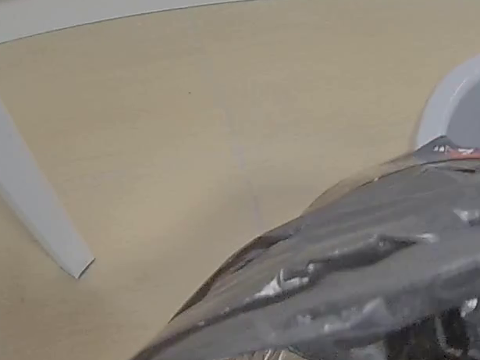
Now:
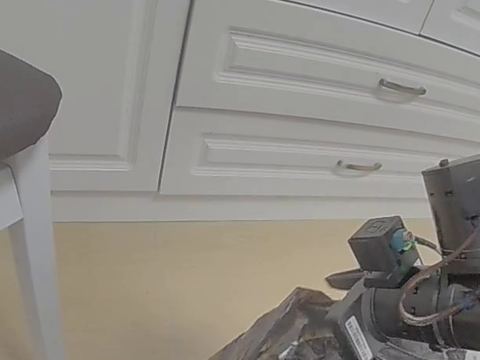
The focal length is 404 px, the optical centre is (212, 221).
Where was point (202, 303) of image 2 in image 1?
[272, 99]
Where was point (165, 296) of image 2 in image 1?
[217, 95]
